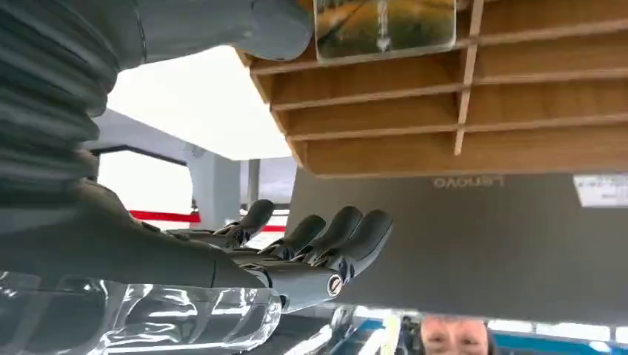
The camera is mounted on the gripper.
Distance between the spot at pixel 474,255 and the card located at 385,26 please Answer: 8.5 in
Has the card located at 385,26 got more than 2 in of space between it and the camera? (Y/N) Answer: Y
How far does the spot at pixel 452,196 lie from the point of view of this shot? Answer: 11.8 in
